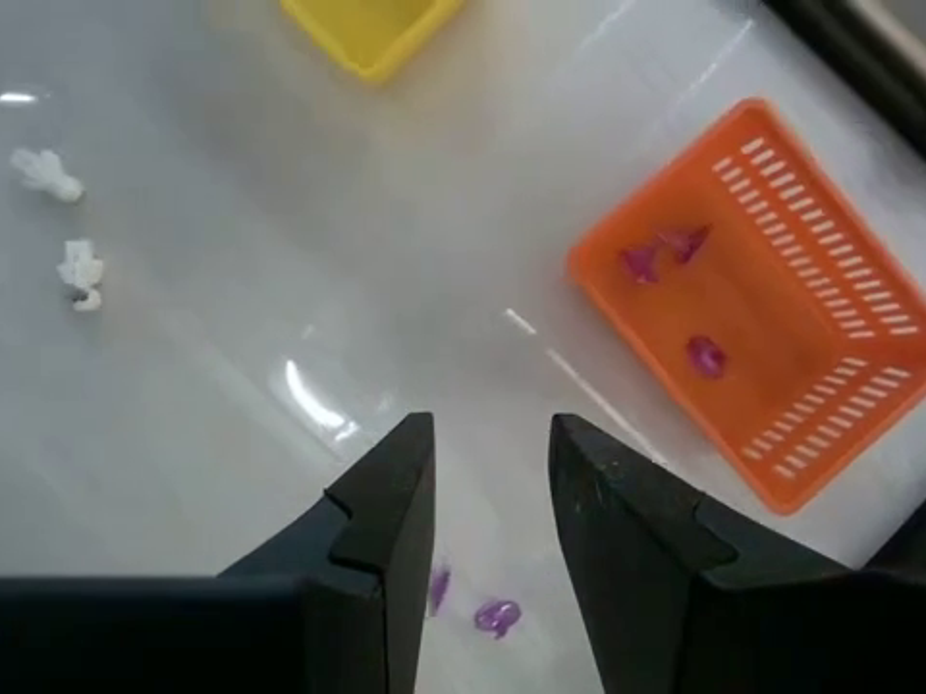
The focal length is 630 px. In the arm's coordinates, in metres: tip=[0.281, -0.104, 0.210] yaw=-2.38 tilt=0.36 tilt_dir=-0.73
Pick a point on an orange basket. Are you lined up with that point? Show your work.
Orange basket: pixel (876, 394)
Going straight down, the gripper lands at: (477, 381)
Error right in the image ≈ 0.185 m
Error up in the image ≈ -0.003 m
Image right, in the arm's axes = (cos(yaw), sin(yaw)) = (cos(-2.38), sin(-2.38)) = (-0.724, -0.690)
Image up, in the arm's axes = (-sin(yaw), cos(yaw)) = (0.690, -0.724)
Move = error right · image right + error up · image up = 0.185 · (-0.724, -0.690) + (-0.003) · (0.690, -0.724) = (-0.136, -0.125) m
Goal = tip + move = (0.281, -0.104) + (-0.136, -0.125) = (0.145, -0.229) m
Length of the move = √((-0.136)² + (-0.125)²) = 0.185 m
Lined up (within 0.02 m)? 0.185 ≥ 0.02, so no
